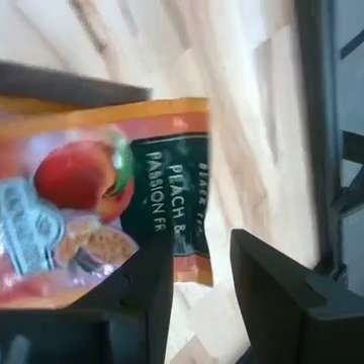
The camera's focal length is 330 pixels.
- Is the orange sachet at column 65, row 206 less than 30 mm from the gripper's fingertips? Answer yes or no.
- no
